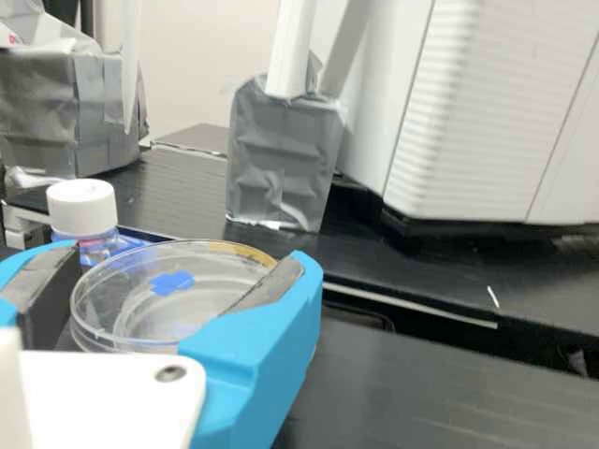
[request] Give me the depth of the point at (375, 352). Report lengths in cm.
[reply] 20.9 centimetres
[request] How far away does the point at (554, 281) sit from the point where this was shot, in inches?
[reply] 13.7 inches
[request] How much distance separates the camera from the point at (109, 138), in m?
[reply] 0.426 metres
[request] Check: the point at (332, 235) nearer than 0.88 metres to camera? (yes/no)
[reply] Yes
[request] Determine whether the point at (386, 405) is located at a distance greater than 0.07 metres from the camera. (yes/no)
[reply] Yes
